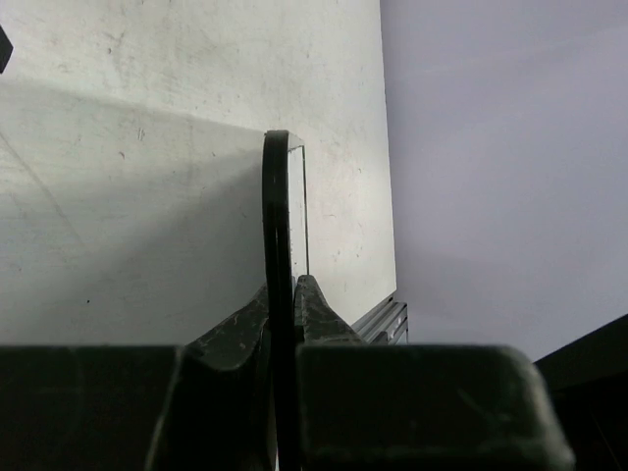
**Question:** Between the spot at pixel (x=235, y=257) and the spot at pixel (x=184, y=243), which is at greater depth?
**Answer:** the spot at pixel (x=235, y=257)

**Question:** Find which of the spot at pixel (x=239, y=208) and the spot at pixel (x=587, y=299) lies farther from the camera.
**Answer:** the spot at pixel (x=587, y=299)

**Question:** From the camera, how far is the spot at pixel (x=209, y=209)? No need to be exact.
**Answer:** 28 centimeters

**Question:** Compared with the spot at pixel (x=56, y=206), is the spot at pixel (x=561, y=33) closer to the camera? Write 1 for yes and 0 for no.
**Answer:** 0

**Question:** How far apart, point to point, are the spot at pixel (x=235, y=257) and the spot at pixel (x=239, y=208)? No need to be exact.
**Answer:** 4 centimeters

